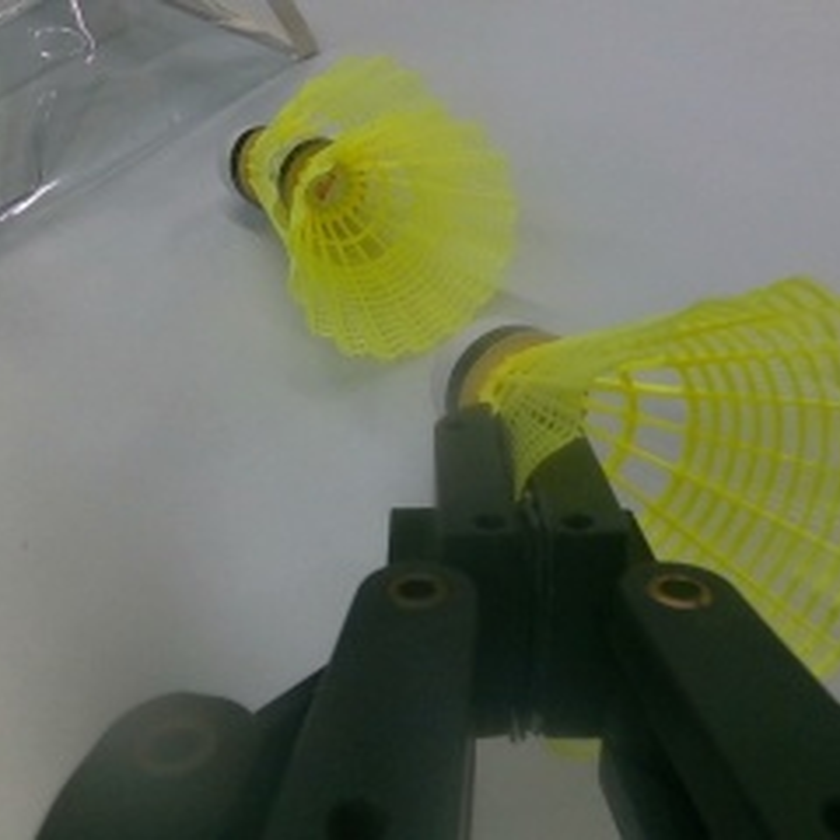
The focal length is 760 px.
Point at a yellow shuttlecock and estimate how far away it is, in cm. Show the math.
Location: (376, 176)
Endpoints: (319, 78), (454, 335)
Size in pixels = sqrt((454 - 319)**2 + (335 - 78)**2) = 290 px
True size ~ 7.8 cm
Depth = focal length * true size / size in pixels = 760 * 7.8 / 290 = 20.4 cm
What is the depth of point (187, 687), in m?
0.160
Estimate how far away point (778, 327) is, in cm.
12.4
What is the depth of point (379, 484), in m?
0.185
